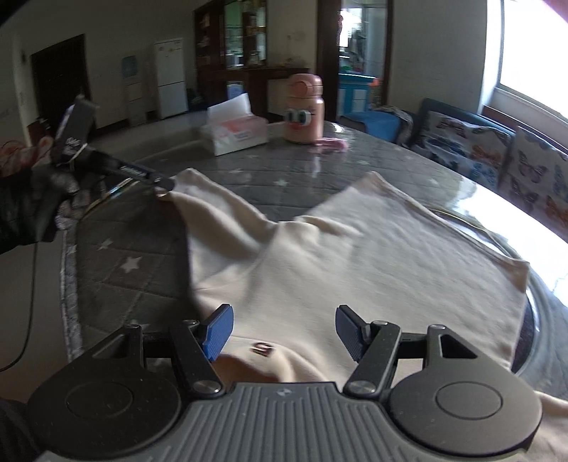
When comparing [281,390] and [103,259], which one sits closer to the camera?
[281,390]

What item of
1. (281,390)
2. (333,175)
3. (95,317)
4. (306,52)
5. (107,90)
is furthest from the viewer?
(107,90)

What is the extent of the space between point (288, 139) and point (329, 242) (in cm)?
34.7

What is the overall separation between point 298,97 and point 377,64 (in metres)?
4.067

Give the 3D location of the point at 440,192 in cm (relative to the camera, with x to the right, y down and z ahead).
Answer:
(27.2, -9.4, 39.3)

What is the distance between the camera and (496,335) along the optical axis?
0.182 meters

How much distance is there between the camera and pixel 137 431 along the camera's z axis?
3.8 cm

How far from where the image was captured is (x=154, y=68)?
126.23 inches

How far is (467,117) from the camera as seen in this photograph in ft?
4.233

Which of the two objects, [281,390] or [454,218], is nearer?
[281,390]

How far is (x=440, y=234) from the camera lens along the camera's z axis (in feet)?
0.987

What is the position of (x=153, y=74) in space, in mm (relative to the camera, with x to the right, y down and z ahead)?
(-2183, -2884, 3327)

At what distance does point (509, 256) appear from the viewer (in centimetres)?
26.9

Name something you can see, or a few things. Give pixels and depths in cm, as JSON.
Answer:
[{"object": "grey quilted table", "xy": [142, 284], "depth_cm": 23.4}, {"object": "small label", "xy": [265, 348], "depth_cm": 16.6}]

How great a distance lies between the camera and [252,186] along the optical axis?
385 mm

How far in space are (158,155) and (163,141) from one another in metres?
2.895

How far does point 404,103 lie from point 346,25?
7.782 ft

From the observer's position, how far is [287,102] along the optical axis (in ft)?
1.629
